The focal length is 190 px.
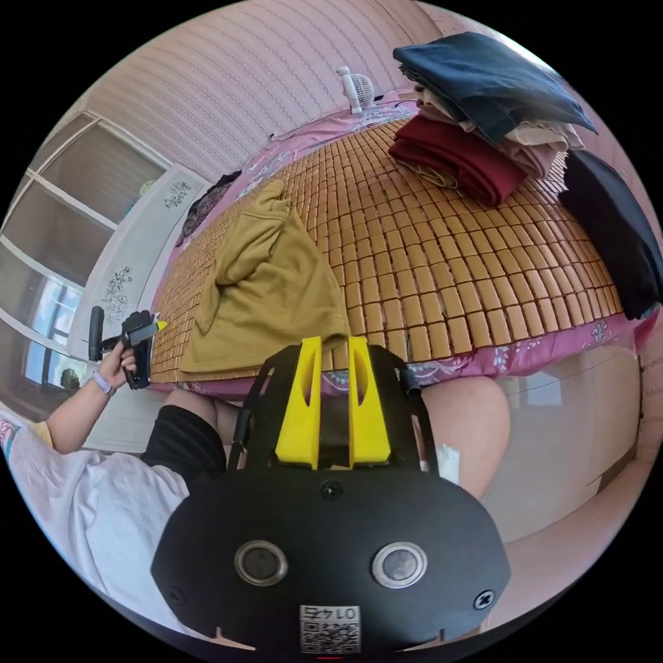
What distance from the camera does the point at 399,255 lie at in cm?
25.0

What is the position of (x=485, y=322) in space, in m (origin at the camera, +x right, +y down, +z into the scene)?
(0.174, -0.019, 0.177)

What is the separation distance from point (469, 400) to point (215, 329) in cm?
48.7

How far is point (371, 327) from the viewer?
240 millimetres

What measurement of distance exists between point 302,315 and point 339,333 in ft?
0.246

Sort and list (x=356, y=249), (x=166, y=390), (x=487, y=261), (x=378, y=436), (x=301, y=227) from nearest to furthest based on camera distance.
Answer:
(x=378, y=436)
(x=487, y=261)
(x=356, y=249)
(x=301, y=227)
(x=166, y=390)

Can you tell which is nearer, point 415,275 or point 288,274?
point 415,275

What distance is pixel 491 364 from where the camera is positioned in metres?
0.185

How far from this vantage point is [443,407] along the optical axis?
0.186 meters

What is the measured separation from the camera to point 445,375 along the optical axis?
0.698 ft

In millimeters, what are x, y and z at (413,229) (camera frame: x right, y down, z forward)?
(124, -166, 250)

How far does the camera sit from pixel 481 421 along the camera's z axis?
15.7 centimetres

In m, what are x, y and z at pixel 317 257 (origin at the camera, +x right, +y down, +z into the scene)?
(-0.025, -0.142, 0.320)

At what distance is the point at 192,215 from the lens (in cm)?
105.8

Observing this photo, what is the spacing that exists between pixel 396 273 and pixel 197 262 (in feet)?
2.730

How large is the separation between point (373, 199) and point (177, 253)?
4.767ft

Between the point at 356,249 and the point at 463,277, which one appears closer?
the point at 463,277

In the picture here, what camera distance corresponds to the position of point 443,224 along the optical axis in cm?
22.9

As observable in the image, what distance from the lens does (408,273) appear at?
237 mm

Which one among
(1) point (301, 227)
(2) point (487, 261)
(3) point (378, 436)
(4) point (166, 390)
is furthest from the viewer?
(4) point (166, 390)

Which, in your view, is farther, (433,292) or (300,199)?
(300,199)

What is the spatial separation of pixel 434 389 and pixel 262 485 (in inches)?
8.87

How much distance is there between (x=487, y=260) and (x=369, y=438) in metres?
0.265
